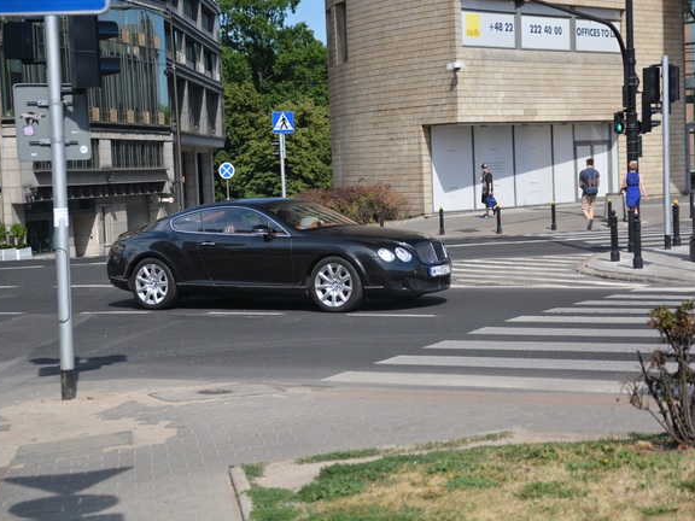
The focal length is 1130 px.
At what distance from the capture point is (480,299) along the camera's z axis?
55.8 feet

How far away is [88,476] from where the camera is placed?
762 centimetres

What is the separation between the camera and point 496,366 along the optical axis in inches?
448

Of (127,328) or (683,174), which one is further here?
(683,174)

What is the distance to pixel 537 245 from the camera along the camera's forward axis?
27641mm

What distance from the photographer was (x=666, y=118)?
76.8 ft

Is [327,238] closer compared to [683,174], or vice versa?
[327,238]

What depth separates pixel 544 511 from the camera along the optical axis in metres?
5.84

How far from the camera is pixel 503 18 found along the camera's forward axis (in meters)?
40.5

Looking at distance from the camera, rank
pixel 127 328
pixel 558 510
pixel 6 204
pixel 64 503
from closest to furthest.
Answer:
pixel 558 510 → pixel 64 503 → pixel 127 328 → pixel 6 204

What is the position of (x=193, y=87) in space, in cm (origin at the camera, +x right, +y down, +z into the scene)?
(-1030, -1160, 7563)

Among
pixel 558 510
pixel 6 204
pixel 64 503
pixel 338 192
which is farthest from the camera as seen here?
pixel 6 204

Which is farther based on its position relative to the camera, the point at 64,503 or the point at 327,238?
the point at 327,238

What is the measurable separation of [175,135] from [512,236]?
40071mm

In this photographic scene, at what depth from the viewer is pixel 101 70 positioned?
10.4 m

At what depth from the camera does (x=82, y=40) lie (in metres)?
10.1

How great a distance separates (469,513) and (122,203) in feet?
188

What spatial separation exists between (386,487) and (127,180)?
55579 millimetres

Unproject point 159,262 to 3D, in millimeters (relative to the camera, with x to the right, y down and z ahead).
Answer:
(-2833, 27, 17047)

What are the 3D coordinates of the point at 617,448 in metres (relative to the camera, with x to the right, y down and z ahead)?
(1.71, 1.19, 7.18)

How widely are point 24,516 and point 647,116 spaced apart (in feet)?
63.2

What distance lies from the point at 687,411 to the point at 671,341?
44cm

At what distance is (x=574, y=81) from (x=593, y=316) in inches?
1149
